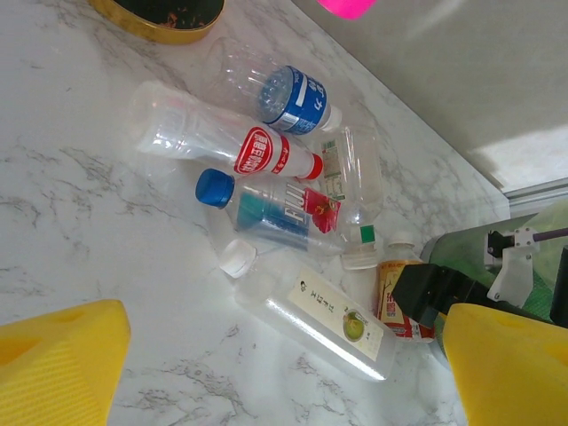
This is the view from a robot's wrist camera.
> Measuring sideways from the marble at [101, 221], which edge of the frame, right or left, could a ruler reach only in the longest distance?
Right
> If this photo were flipped horizontally, which side of the marble at [101, 221] would the red label at [255, 154] appear on, right or left?
Left
